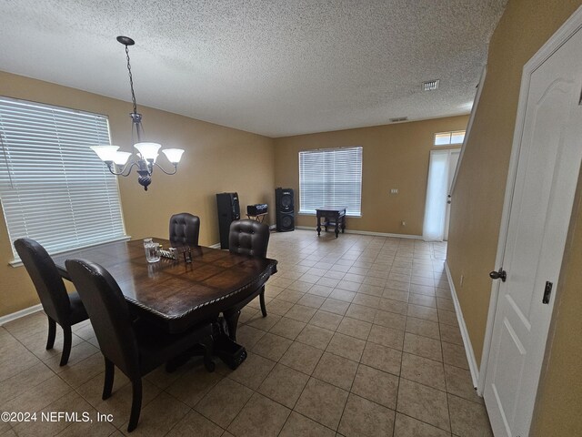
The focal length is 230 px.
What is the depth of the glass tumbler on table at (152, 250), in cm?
210.0
